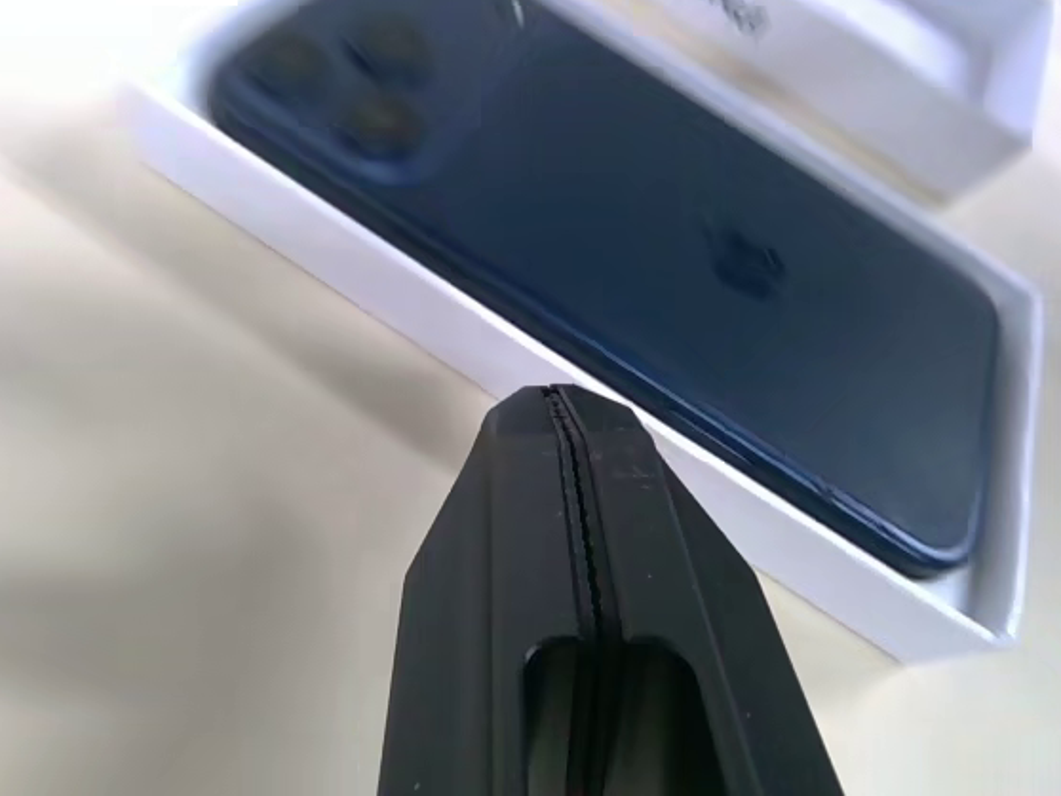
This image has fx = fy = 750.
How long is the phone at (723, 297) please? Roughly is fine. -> 15 cm
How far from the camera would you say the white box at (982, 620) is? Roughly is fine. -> 13 cm
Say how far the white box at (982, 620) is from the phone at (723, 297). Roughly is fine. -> 8 cm
